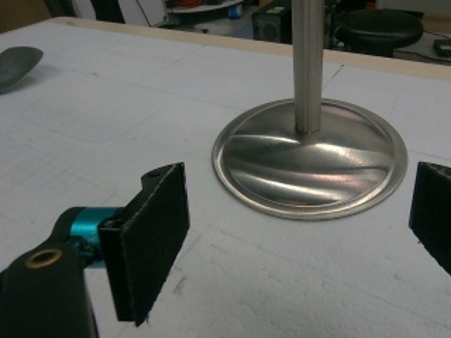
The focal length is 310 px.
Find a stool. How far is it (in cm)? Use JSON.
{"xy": [374, 31], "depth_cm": 101.7}
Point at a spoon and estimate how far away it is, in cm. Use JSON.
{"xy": [17, 59], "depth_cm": 36.5}
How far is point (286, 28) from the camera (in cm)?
155.9
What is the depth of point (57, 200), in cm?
21.4
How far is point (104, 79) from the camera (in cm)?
36.5
